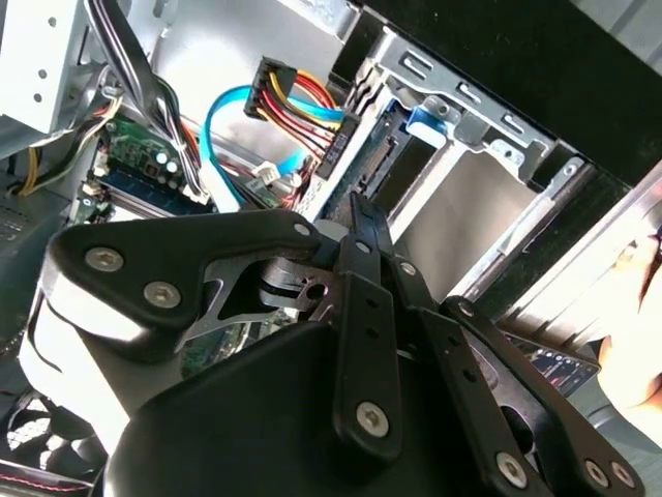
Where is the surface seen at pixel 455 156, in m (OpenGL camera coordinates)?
(0.055, 0.039, -0.180)

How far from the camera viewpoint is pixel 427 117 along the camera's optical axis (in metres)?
0.166

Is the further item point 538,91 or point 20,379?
point 20,379

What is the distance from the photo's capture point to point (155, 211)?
1.026 ft

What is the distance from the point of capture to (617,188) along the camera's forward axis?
0.543ft

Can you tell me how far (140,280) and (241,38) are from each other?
0.904ft

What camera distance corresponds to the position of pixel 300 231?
11.6 cm

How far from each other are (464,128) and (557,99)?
35 mm

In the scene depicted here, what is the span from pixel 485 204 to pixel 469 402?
0.192 meters

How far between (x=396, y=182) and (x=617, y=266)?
12.49 inches

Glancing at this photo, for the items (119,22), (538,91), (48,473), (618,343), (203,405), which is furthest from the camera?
(618,343)

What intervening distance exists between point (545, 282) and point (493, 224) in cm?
21.6

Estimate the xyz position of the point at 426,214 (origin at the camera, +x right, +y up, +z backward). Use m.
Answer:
(0.076, 0.024, -0.323)

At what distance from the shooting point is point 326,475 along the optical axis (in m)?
0.061

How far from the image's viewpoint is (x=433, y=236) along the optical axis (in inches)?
11.65

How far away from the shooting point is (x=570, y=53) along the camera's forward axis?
0.141 metres

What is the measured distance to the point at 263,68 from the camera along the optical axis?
158 millimetres

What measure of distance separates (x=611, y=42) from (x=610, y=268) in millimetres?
324

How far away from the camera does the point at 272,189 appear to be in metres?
0.293

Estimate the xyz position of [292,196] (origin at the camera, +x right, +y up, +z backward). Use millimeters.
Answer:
(-25, 33, -275)

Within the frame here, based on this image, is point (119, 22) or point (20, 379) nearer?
point (119, 22)

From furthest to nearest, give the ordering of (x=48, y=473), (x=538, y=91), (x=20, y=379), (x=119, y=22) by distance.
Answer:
(x=20, y=379)
(x=48, y=473)
(x=119, y=22)
(x=538, y=91)

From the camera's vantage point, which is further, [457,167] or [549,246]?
[457,167]
